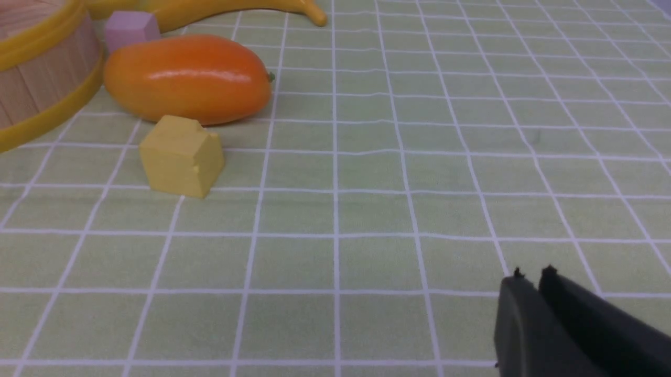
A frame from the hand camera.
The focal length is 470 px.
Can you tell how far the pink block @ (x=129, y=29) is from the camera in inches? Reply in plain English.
In this image, the depth of the pink block @ (x=129, y=29) is roughly 15.3 inches.

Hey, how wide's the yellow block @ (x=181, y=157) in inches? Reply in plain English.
The span of the yellow block @ (x=181, y=157) from edge to edge is 2.2 inches.

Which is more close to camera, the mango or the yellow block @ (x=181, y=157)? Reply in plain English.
The mango and the yellow block @ (x=181, y=157) differ in depth, and the closer of them is the yellow block.

